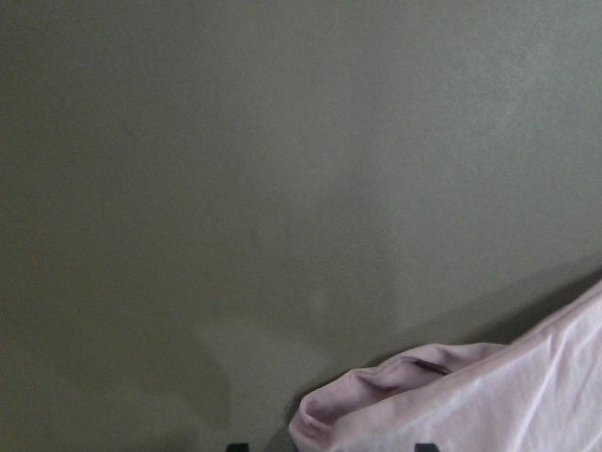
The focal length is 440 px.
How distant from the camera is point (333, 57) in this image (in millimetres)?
171

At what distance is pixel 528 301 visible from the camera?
195 millimetres

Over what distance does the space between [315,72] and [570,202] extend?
128 mm

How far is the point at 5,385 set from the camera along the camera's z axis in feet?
0.50

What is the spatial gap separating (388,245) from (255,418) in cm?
8.8

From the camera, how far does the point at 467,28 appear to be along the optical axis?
181 millimetres

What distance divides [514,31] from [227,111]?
0.415ft

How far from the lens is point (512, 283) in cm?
19.3

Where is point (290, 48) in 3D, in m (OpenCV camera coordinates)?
(-0.004, -0.069, 0.167)

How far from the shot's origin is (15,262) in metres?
0.15

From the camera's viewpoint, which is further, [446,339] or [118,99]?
[446,339]

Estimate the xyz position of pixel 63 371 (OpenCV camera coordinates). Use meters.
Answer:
(-0.087, 0.052, 0.160)

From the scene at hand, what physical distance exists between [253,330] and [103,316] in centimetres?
5.6

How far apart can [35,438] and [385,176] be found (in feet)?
0.54

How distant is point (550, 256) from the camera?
0.20m

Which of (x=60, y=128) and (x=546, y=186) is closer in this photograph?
(x=60, y=128)

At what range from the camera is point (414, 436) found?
0.591 feet

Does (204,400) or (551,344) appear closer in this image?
(204,400)

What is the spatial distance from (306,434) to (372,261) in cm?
7.4

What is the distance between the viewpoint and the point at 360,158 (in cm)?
17.5

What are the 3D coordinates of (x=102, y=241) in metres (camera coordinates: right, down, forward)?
(-0.072, 0.005, 0.160)
